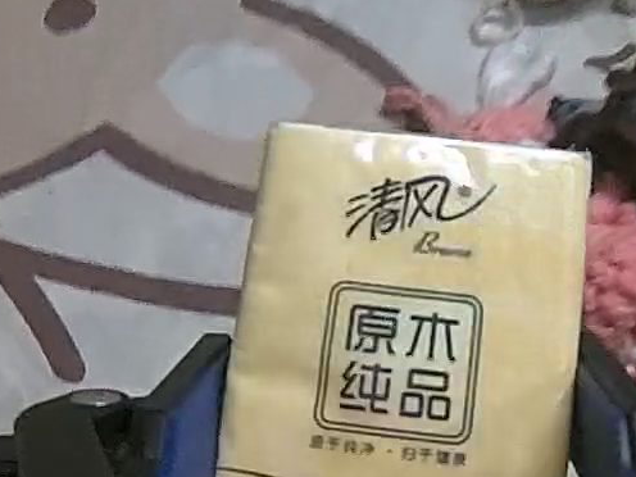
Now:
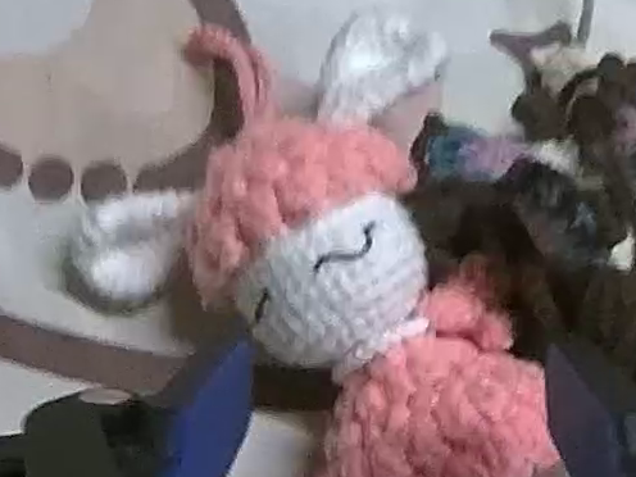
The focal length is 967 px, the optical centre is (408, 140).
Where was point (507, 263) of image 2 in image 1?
[625, 166]
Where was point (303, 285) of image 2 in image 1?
hidden
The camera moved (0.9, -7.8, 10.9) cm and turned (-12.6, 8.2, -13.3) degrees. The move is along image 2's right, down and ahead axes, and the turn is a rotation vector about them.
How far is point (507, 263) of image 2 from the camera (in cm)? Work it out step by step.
Same point in image 1: (625, 166)
Lens distortion: small
Without the rotation = (625, 166) rotated by (12.6, -8.2, 13.3) degrees = (499, -12)
Disparity in y = -12 - 263 = -275 px
Pixels from centre = -12 - 140 = -152 px
Depth = (focal length * move down - pixels from centre * move ahead) / disparity = (967 * (-7.8) - (-152) * 10.9) / (-275) = (-7542.6 - (-1656.8)) / (-275) = -5885.8 / (-275) = 21.4 cm
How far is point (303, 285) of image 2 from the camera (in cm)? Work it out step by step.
Same point in image 1: hidden, so can't triangulate
Depth ≈ 20.1 cm
